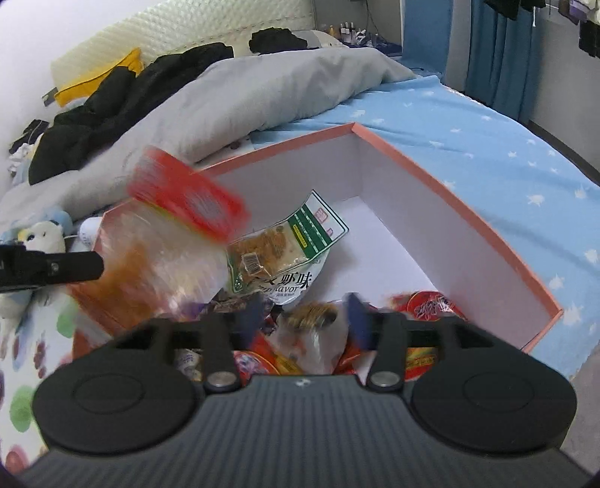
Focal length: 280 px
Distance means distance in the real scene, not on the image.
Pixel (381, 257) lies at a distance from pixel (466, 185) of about 20cm.
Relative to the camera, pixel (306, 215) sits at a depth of 34cm.
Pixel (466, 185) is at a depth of 38cm.
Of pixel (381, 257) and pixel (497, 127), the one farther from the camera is pixel (497, 127).
